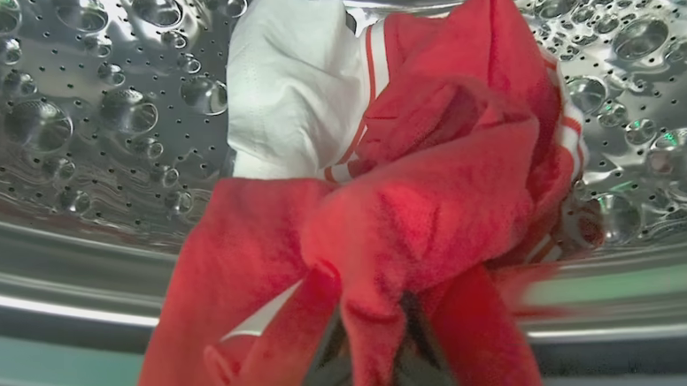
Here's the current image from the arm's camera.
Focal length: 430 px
Check whether the distance from the camera to the spot at pixel <75, 109> is below 50 cm. Yes or no?
Yes.

Depth-wise, which is further back, the spot at pixel <178, 90> or the spot at pixel <18, 160>?
That would be the spot at pixel <178, 90>.

For the log: distance between the spot at pixel <178, 90> and the spot at pixel <18, 160>? In cm, please.
About 8.3 cm, straight-line.

Order the spot at pixel <32, 87> and the spot at pixel <170, 30> by distance to the camera: which is closest?
The spot at pixel <32, 87> is nearer.

Estimate depth: the spot at pixel <108, 100>. In cm, please.
23.5 cm or so.

